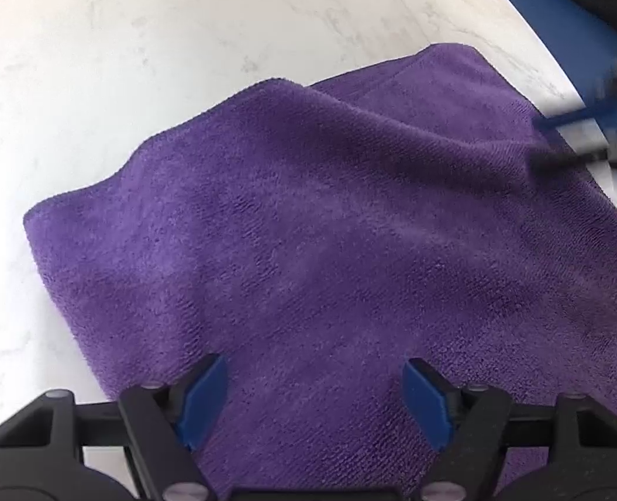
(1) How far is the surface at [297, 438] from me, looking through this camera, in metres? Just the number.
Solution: 0.152
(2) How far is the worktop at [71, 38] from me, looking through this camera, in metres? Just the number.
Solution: 0.230
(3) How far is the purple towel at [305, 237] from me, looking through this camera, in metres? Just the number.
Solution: 0.188
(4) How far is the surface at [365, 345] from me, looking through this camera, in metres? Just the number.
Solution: 0.175
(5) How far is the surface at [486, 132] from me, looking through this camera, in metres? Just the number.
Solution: 0.259
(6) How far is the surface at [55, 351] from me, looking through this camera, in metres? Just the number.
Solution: 0.155
